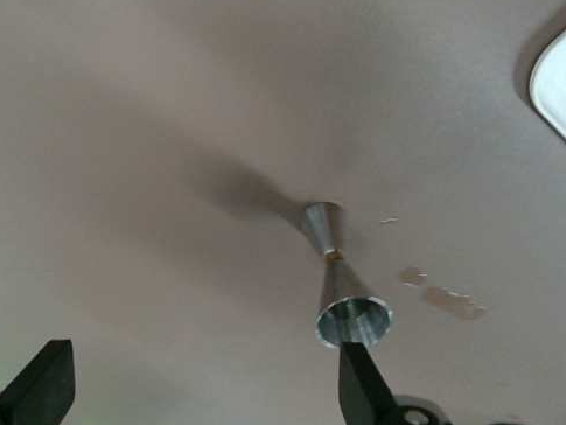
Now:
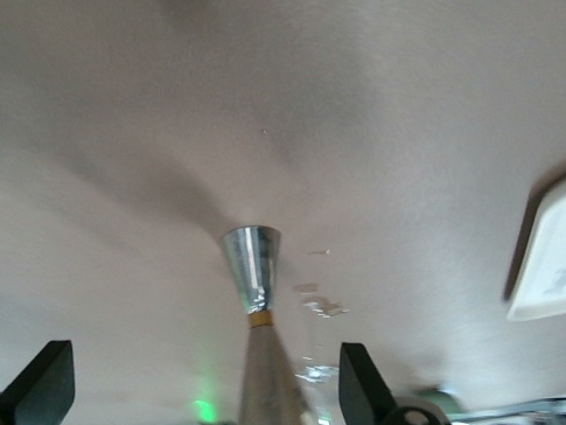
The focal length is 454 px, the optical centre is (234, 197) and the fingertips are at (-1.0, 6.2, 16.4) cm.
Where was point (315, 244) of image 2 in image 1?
[381, 212]
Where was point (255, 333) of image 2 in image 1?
[329, 270]
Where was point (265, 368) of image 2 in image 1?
[330, 288]
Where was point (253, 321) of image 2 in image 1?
[328, 264]
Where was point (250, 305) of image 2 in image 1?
[325, 256]
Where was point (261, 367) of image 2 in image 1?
[329, 289]
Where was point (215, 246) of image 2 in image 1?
[301, 234]
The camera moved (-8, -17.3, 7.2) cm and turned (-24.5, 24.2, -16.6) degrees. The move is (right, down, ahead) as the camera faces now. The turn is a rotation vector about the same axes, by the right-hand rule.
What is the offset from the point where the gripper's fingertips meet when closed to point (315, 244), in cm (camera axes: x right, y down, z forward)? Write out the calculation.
Same point in image 1: (381, 212)
Lens distortion: small
Without the rotation = (381, 212) rotated by (24.5, -24.2, 16.6) degrees = (206, 27)
Shift in y = 27 - 244 = -217 px
Pixels from centre = 27 - 197 = -170 px
Depth = (focal length · move down - pixels from centre · move ahead) / shift = (454 · (-17.3) - (-170) · 7.2) / (-217) = (-7854.2 - (-1224)) / (-217) = -6630.2 / (-217) = 30.6 cm
Right of the camera = (x - centre x) · depth / focal length = (315 - 234) · 30.6 / 454 = 5.5 cm
Down from the camera = (y - centre y) · depth / focal length = (244 - 197) · 30.6 / 454 = 3.2 cm
Offset = (right, down, depth) - fingertips = (5.5, 3.2, 30.6) - (-1.0, 6.2, 16.4) = (6.5, -3.0, 14.2) cm
Is that point where the fingertips would close? no
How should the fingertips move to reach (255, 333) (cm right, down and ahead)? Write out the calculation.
Same point in image 1: (329, 270)
Lens distortion: small
Without the rotation = (329, 270) rotated by (24.5, -24.2, 16.6) degrees = (138, 68)
Shift in y = 68 - 333 = -265 px
Pixels from centre = 68 - 197 = -129 px
Depth = (focal length · move down - pixels from centre · move ahead) / shift = (454 · (-17.3) - (-129) · 7.2) / (-265) = (-7854.2 - (-928.8)) / (-265) = -6925.4 / (-265) = 26.1 cm
Right of the camera = (x - centre x) · depth / focal length = (255 - 234) · 26.1 / 454 = 1.2 cm
Down from the camera = (y - centre y) · depth / focal length = (333 - 197) · 26.1 / 454 = 7.8 cm
Offset = (right, down, depth) - fingertips = (1.2, 7.8, 26.1) - (-1.0, 6.2, 16.4) = (2.2, 1.6, 9.7) cm
Is that point where the fingertips would close? no
